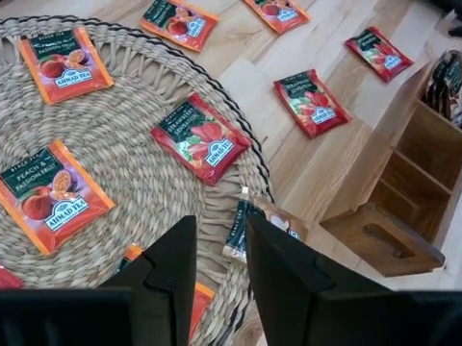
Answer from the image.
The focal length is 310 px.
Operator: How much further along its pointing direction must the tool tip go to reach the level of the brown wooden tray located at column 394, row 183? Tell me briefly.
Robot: 191 millimeters from the fingertips.
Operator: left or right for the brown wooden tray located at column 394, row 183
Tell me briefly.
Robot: Should be right.
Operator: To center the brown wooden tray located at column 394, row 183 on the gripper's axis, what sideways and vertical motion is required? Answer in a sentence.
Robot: Move 188 millimeters right and 56 millimeters down.
